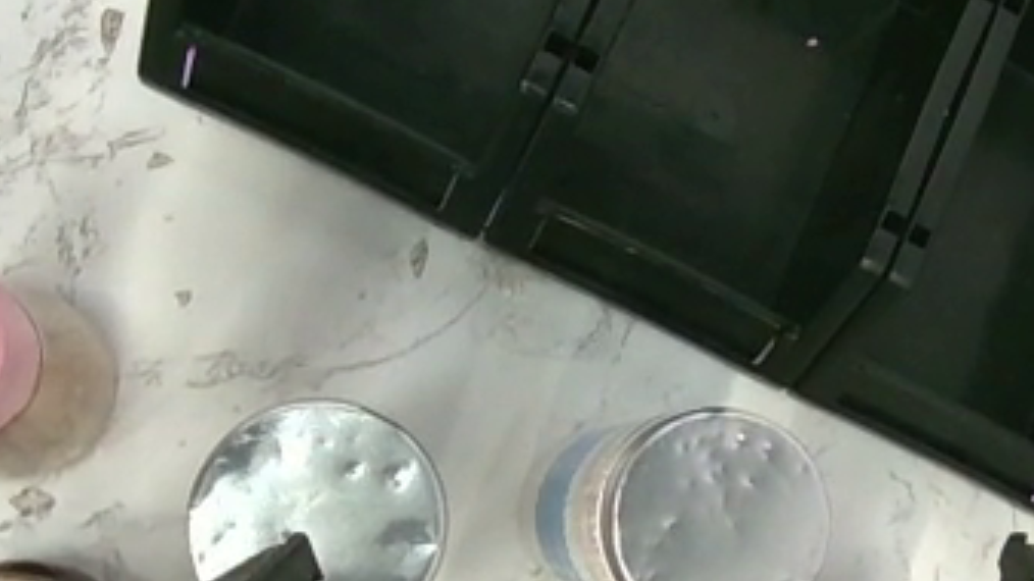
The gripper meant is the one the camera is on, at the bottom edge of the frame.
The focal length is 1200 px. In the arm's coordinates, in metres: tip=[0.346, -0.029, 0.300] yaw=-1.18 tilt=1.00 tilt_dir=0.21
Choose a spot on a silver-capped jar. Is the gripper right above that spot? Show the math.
Silver-capped jar: at (686, 524)
Going straight down, the gripper lands at: (443, 562)
Error right in the image ≈ 0.045 m
Error up in the image ≈ 0.010 m
Image right, in the arm's axes = (cos(yaw), sin(yaw)) = (cos(-1.18), sin(-1.18)) = (0.381, -0.925)
Image up, in the arm's axes = (-sin(yaw), cos(yaw)) = (0.925, 0.381)
Move = error right · image right + error up · image up = 0.045 · (0.381, -0.925) + 0.010 · (0.925, 0.381) = (0.026, -0.038) m
Target = tip + move = (0.346, -0.029) + (0.026, -0.038) = (0.372, -0.067) m
Length of the move = √(0.026² + (-0.038)²) = 0.046 m
Lined up (within 0.02 m)? 0.046 ≥ 0.02, so no
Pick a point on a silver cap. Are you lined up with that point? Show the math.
Silver cap: at (325, 469)
Going straight down, the gripper lands at: (443, 562)
Error right in the image ≈ -0.040 m
Error up in the image ≈ 0.022 m
Image right, in the arm's axes = (cos(yaw), sin(yaw)) = (cos(-1.18), sin(-1.18)) = (0.381, -0.925)
Image up, in the arm's axes = (-sin(yaw), cos(yaw)) = (0.925, 0.381)
Move = error right · image right + error up · image up = -0.040 · (0.381, -0.925) + 0.022 · (0.925, 0.381) = (0.005, 0.045) m
Target = tip + move = (0.346, -0.029) + (0.005, 0.045) = (0.351, 0.016) m
Length of the move = √(0.005² + 0.045²) = 0.045 m
Lined up (within 0.02 m)? 0.045 ≥ 0.02, so no
